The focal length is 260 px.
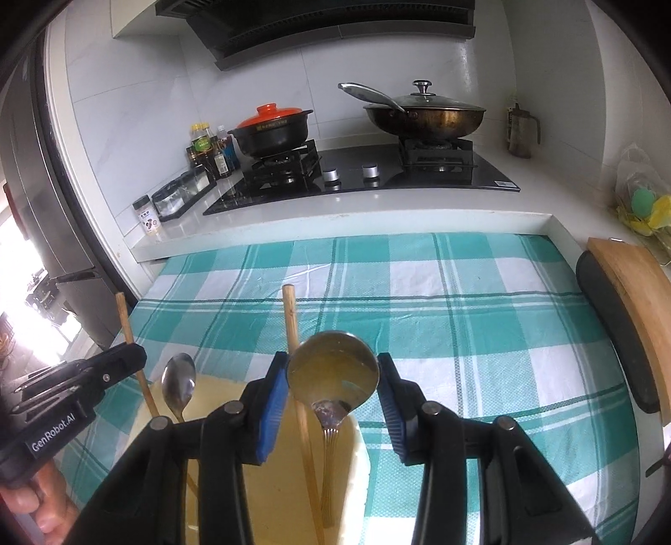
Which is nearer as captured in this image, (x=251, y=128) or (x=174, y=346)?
(x=174, y=346)

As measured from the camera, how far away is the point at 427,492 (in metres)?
0.045

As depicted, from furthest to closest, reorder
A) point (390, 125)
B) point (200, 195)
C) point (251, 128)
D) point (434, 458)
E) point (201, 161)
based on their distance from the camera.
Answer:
point (201, 161), point (200, 195), point (251, 128), point (390, 125), point (434, 458)

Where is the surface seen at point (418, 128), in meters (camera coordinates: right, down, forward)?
(0.192, -0.357, 0.463)

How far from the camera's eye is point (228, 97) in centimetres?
74.1

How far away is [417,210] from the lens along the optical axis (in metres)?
0.408

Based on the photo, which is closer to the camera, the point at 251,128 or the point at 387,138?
the point at 251,128

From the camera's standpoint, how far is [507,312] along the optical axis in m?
0.285

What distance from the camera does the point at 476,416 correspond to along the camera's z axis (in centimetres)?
20.6

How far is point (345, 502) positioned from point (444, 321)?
0.257m

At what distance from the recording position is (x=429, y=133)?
471mm

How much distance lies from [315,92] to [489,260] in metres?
0.815

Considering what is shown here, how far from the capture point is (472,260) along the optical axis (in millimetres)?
366

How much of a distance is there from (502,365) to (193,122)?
1.198 meters

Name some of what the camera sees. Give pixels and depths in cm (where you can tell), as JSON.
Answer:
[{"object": "smaller spoon", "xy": [179, 380], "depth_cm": 15.5}, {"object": "cutting board", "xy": [633, 302]}, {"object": "large spoon", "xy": [334, 371], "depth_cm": 10.8}, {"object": "lidded pan", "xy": [424, 111], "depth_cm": 41.8}]

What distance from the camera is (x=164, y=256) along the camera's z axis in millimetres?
570

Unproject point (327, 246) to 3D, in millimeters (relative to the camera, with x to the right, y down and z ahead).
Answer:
(-7, -78, 453)

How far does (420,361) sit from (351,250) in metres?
0.230
